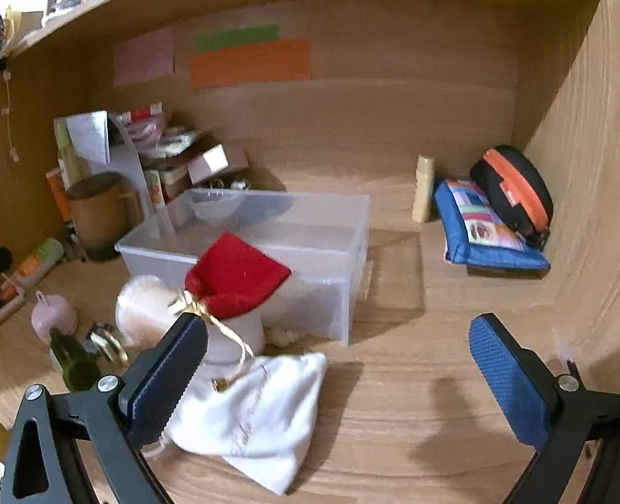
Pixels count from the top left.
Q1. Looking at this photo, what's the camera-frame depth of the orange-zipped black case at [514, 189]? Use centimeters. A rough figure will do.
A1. Around 29 centimeters

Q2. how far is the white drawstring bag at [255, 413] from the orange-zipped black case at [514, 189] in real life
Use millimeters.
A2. Around 336 millimeters

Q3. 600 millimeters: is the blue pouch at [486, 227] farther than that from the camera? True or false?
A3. False

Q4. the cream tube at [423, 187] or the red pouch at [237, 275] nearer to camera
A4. The red pouch

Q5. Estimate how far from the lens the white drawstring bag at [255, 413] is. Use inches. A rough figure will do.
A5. Around 7 inches

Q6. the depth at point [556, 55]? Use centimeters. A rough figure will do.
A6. Around 22 centimeters

